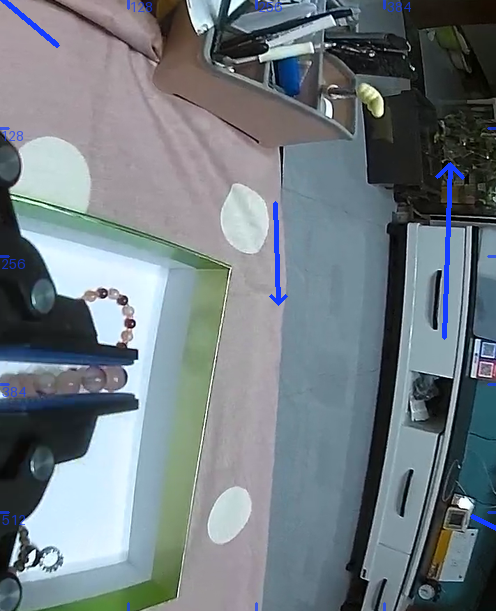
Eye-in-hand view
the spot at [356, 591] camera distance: 6.4 feet
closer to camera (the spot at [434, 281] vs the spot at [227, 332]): The spot at [227, 332]
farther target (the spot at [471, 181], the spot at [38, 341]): The spot at [471, 181]
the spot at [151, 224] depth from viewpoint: 1.1 feet
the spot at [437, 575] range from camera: 5.7 feet
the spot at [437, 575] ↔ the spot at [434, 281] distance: 4.9 feet
